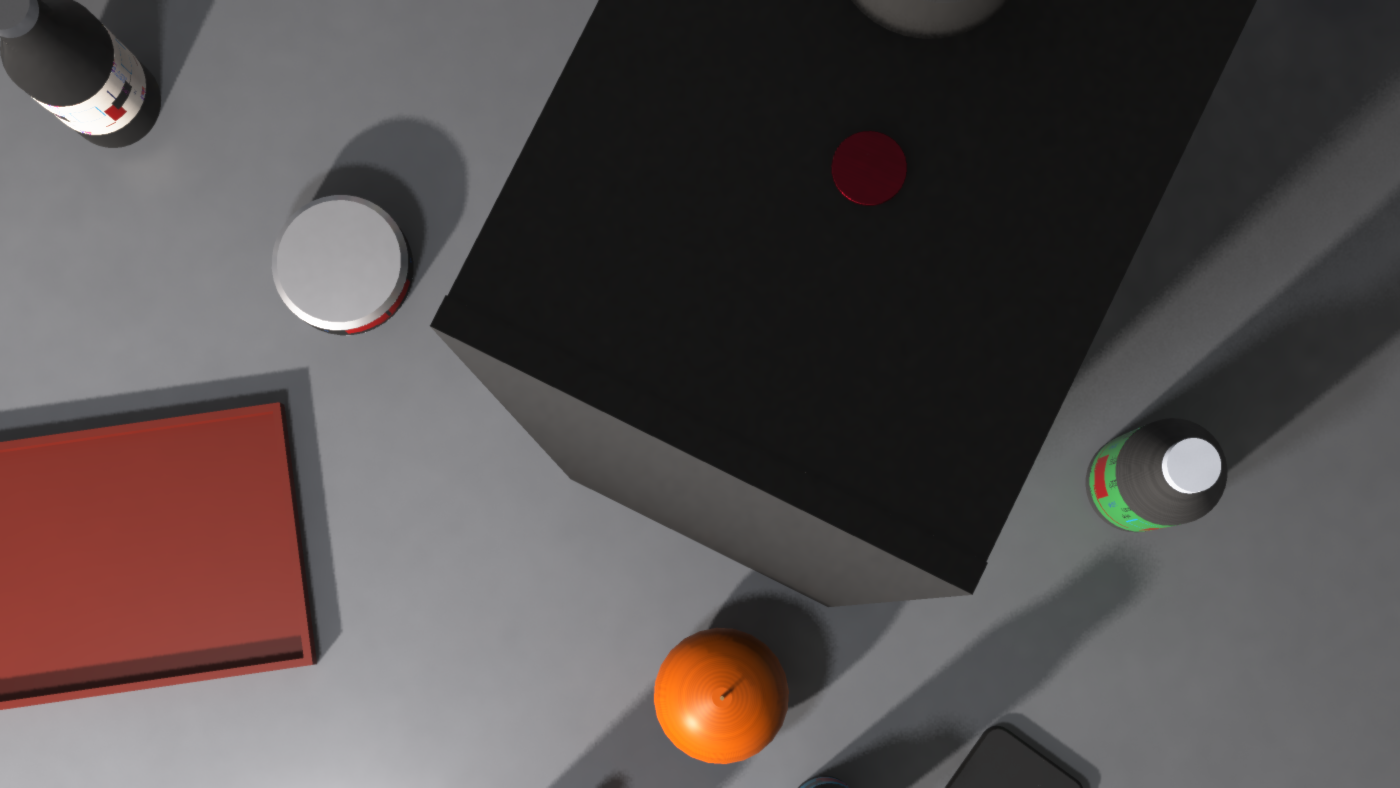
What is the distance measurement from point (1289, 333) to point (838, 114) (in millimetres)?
807

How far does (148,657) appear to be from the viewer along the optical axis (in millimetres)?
1383

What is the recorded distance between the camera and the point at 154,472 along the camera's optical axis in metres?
1.39

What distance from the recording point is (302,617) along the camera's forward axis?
4.502ft

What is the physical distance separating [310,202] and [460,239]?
0.10 meters

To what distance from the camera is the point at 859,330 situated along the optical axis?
66.6 centimetres

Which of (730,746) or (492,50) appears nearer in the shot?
(730,746)

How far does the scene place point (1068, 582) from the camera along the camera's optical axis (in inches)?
54.75

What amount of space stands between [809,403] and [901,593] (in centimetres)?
19.1

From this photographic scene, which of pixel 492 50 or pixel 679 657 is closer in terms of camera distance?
pixel 679 657

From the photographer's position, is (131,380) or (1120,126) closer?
(1120,126)

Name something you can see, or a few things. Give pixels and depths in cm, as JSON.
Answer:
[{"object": "coin", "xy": [869, 168], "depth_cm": 66.8}, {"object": "bottle", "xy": [1157, 476], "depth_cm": 125.2}]

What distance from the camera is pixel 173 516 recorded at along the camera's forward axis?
139.1cm

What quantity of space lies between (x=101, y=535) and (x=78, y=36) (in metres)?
0.32

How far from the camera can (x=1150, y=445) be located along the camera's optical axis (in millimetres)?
1264

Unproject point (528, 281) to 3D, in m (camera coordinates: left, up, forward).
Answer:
(0.052, 0.034, 0.667)

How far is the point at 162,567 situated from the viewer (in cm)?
138.8

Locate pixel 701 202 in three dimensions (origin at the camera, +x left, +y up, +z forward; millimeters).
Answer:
(0, 58, 669)
